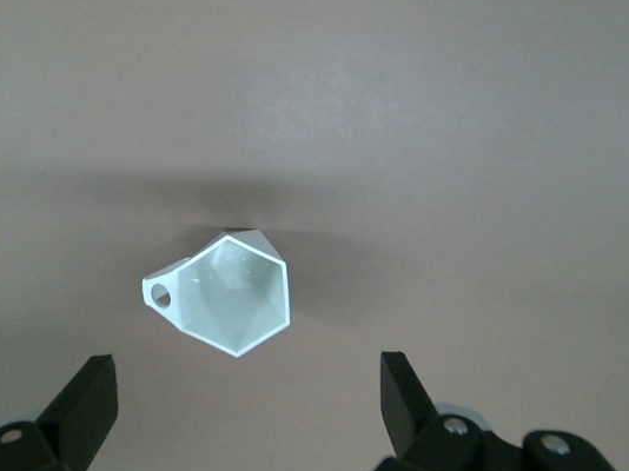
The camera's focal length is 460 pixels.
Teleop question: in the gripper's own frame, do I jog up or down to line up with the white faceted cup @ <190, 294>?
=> Go down.
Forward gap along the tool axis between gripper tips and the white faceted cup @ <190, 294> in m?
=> 0.187 m more.
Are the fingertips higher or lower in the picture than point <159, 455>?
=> The fingertips are higher in the picture.
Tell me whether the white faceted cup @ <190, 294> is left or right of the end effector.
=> The answer is left.
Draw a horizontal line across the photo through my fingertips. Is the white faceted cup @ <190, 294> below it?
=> No.
